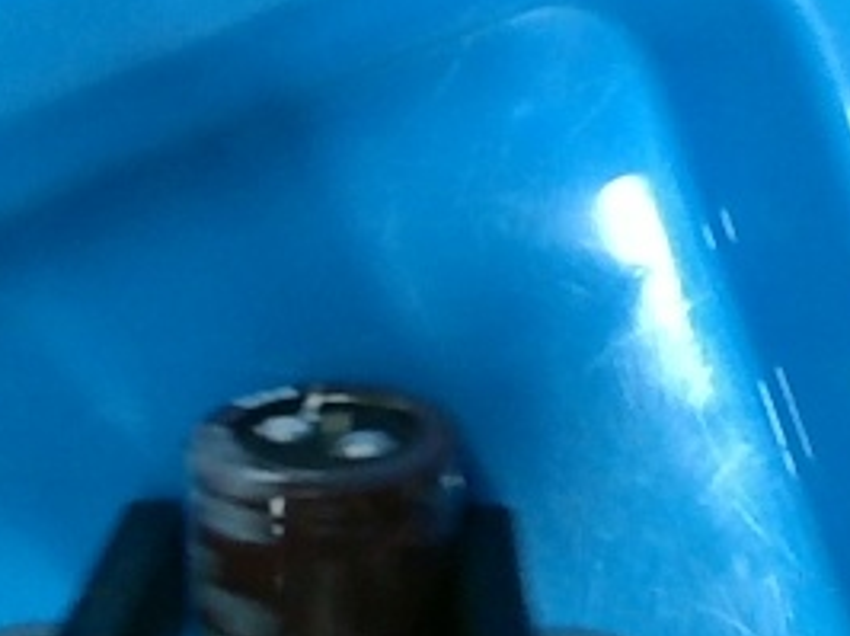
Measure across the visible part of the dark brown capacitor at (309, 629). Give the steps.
True size ≈ 2.7 cm
Endpoints: (199, 629), (448, 629)
Apparent size = 448 - 199 = 249 px
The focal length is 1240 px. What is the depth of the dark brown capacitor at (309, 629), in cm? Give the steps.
Distance from the camera = focal length × true size / apparent size = 1240 × 2.7 / 249 = 13.4 cm
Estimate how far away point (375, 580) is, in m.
0.129
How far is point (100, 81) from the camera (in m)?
0.114
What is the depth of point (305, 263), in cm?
14.6
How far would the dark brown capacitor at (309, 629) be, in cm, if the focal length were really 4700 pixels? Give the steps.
Distance from the camera = focal length × true size / apparent size = 4700 × 2.7 / 249 = 51.0 cm
